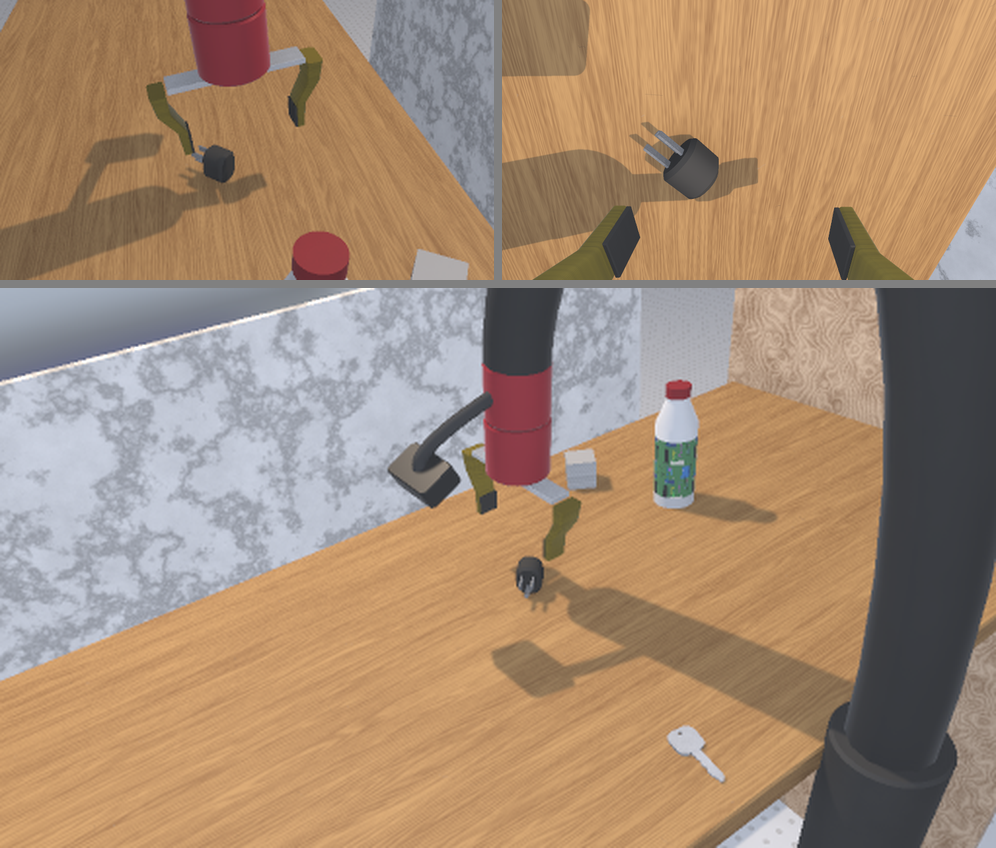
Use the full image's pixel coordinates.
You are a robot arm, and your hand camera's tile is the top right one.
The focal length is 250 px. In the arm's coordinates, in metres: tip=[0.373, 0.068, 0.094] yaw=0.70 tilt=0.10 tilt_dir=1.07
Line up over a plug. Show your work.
Plug: pixel (687, 166)
Spot straight below the gripper: (731, 164)
Offset right in the image ≈ -0.025 m
Offset up in the image ≈ 0.021 m
Image right, in the arm's axes = (cos(yaw), sin(yaw)) = (cos(0.70), sin(0.70)) = (0.765, 0.644)
Image up, in the arm's axes = (-sin(yaw), cos(yaw)) = (-0.644, 0.765)
Move = offset right × image right + offset up × image up = -0.025 × (0.765, 0.644) + 0.021 × (-0.644, 0.765) = (-0.033, 0.000) m
New position = tip + move = (0.373, 0.068) + (-0.033, 0.000) = (0.340, 0.068) m
Length of the move = √((-0.033)² + 0.000²) = 0.033 m
Lined up before the move (within 0.02 m)? 0.033 ≥ 0.02, so no
